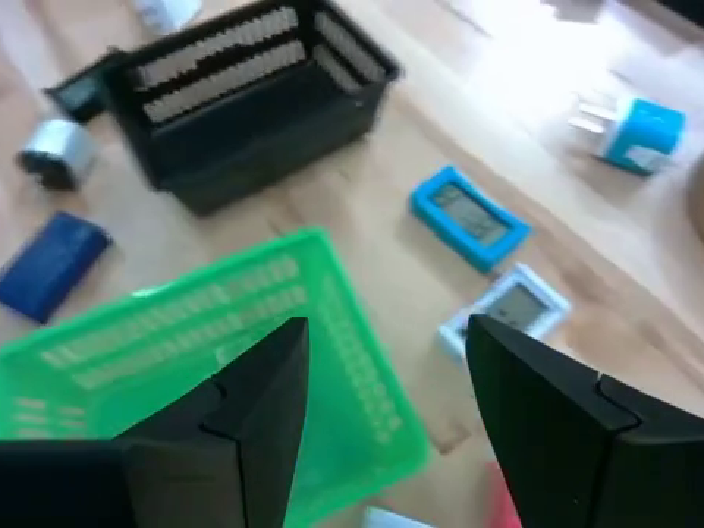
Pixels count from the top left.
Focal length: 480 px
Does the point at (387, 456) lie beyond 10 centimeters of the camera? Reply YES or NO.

YES

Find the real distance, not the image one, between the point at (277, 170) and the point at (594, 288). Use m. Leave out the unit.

0.196

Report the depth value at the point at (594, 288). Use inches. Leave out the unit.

10.4

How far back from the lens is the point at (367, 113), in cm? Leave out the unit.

29.4

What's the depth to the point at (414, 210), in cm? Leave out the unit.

28.7

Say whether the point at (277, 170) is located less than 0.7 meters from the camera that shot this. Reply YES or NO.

YES

